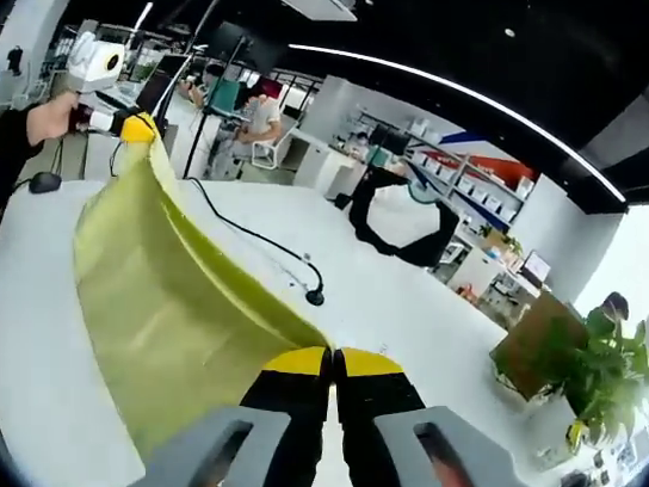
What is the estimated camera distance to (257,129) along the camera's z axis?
2.103 meters

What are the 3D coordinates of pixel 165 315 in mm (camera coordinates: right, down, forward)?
(-113, 52, 147)

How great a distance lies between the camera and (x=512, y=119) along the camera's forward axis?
10.463 feet

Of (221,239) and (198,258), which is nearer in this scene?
(198,258)

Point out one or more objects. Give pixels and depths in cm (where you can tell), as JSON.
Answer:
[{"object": "table", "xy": [433, 316], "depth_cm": 63.4}, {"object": "small puck", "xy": [314, 296], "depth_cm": 47.5}, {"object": "potted plant", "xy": [605, 364]}, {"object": "black-and-white garment", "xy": [408, 216], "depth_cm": 102.2}]

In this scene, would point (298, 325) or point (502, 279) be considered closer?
point (298, 325)

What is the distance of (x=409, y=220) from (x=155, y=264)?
0.987m

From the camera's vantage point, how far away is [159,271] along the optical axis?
0.540 ft

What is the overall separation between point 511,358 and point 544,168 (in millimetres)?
4899

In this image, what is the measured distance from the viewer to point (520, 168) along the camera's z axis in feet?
11.776

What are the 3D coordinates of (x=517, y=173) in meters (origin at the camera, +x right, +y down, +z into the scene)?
(3.687, -1.305, 3.647)

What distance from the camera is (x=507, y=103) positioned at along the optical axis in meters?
2.625

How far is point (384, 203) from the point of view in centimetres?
105.9

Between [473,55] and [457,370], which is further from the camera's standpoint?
[473,55]

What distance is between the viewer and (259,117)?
2.087 m

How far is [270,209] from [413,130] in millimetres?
4949

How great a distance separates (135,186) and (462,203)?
4.980m

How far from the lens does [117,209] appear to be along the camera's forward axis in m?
0.183
